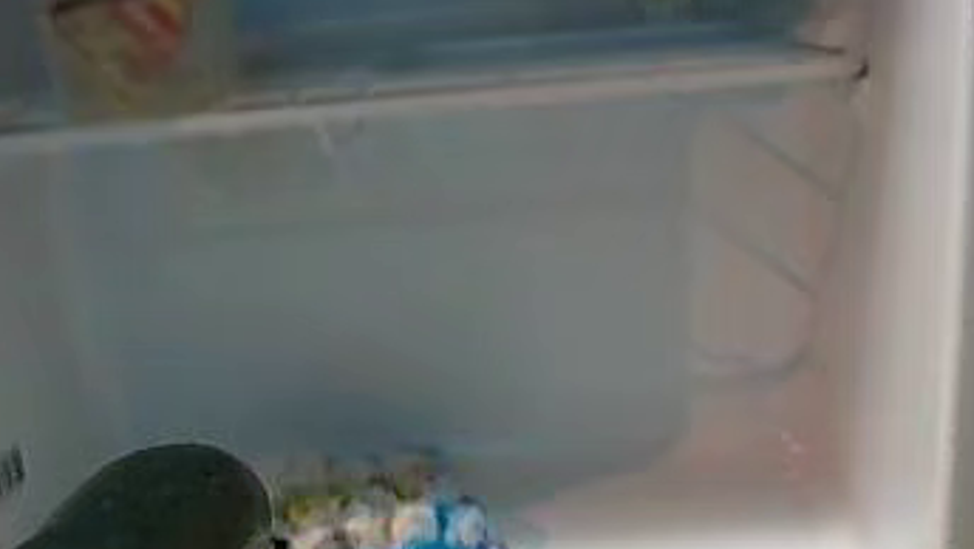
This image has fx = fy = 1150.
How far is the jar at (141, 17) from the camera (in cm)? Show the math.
Physical size ≈ 6.7 cm
Edges: (40, 25), (226, 12)
Apparent size = √((226 − 40)² + (25 − 12)²) = 186 px
Depth = focal length × physical size / apparent size = 1150 × 6.7 / 186 = 41.4 cm
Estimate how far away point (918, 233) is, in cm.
35.9
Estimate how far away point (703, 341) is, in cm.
54.4
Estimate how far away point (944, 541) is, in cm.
36.0
